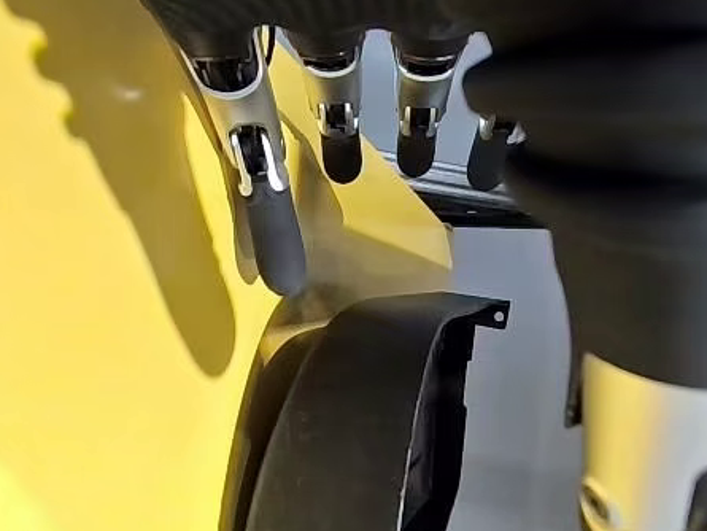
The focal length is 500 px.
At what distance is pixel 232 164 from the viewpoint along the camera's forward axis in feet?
0.449

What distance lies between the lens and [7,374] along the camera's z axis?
102 mm

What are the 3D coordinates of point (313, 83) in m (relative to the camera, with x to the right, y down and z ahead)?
(-0.012, -0.054, 0.157)

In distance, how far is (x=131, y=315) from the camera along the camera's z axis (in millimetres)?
118

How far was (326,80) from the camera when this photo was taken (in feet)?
0.511

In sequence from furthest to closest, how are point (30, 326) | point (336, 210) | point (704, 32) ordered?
point (336, 210) > point (30, 326) > point (704, 32)

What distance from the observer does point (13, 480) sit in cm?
10.2

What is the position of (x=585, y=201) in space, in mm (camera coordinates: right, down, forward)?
(26, -7, 56)

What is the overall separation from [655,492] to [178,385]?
11.2cm

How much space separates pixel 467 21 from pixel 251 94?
66 millimetres

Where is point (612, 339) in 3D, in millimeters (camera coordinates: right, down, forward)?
(32, 9, 60)

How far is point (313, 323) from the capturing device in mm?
202

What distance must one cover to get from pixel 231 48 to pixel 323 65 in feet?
0.159

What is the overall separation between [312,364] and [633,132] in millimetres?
138

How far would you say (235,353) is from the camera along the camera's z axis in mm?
152

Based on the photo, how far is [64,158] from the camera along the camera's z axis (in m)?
0.105

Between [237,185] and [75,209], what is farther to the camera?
[237,185]

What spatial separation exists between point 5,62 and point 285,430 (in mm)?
119

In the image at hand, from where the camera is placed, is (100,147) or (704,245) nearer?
(704,245)

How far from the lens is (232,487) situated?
150mm

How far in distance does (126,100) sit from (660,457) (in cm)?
12.3

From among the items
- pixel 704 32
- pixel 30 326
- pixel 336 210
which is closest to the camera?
pixel 704 32

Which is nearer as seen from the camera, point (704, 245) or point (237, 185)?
point (704, 245)
